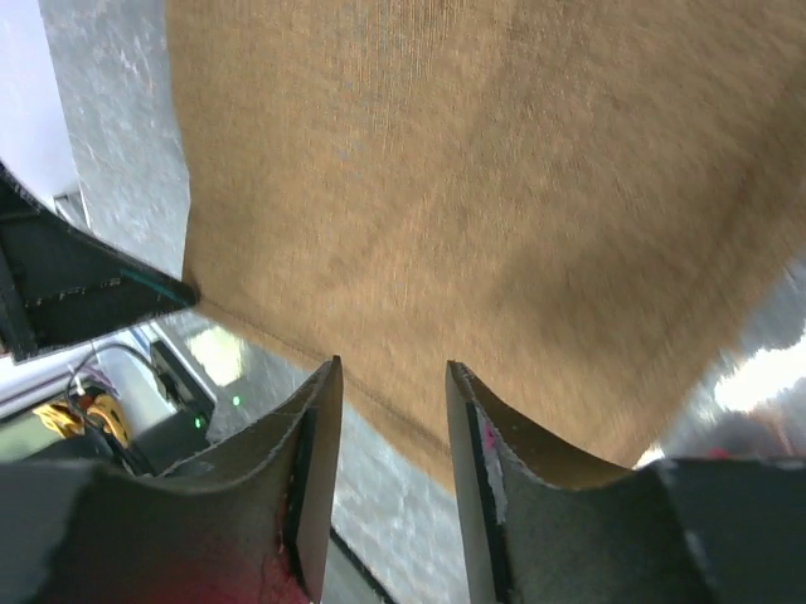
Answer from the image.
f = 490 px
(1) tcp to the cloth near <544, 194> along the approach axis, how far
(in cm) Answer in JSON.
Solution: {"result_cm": 3.9}
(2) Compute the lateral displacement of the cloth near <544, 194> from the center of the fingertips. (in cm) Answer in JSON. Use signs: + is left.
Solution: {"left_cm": -4.5}
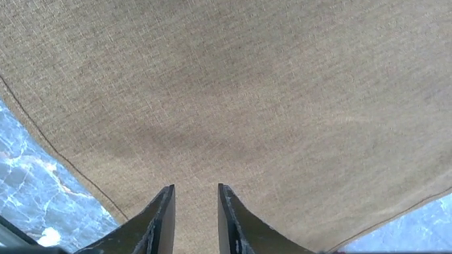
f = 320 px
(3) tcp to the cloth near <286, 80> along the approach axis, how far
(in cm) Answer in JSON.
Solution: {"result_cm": 13.4}
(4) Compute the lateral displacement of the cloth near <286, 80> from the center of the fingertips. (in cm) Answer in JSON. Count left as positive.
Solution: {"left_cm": -7.5}
